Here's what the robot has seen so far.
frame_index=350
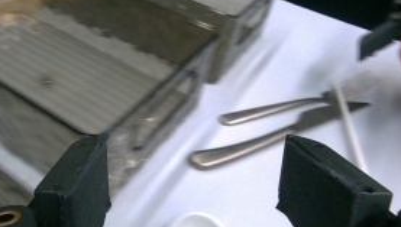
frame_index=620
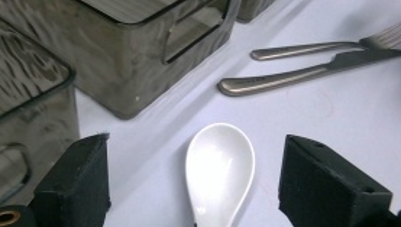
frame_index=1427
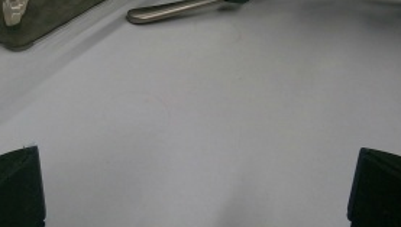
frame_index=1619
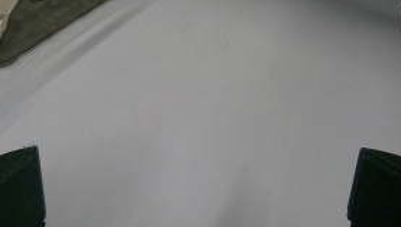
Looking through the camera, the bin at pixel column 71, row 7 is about 23.3 cm away.
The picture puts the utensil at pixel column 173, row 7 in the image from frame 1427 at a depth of 26.2 cm.
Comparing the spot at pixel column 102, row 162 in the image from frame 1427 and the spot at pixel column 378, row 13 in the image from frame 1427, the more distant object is the spot at pixel column 378, row 13 in the image from frame 1427.
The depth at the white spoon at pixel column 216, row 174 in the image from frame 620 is 20.4 cm.
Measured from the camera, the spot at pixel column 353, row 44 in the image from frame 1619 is 31.0 cm away.
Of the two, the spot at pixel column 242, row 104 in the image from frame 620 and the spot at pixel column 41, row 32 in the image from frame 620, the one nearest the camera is the spot at pixel column 41, row 32 in the image from frame 620.
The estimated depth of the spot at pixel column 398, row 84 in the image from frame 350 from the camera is 41.2 cm.
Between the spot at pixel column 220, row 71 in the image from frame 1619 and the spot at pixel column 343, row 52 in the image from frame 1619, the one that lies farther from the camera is the spot at pixel column 343, row 52 in the image from frame 1619.
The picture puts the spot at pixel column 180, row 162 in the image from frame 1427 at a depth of 16.9 cm.
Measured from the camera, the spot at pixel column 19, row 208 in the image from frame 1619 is 7.1 cm away.
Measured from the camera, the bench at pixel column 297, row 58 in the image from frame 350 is 41.0 cm away.
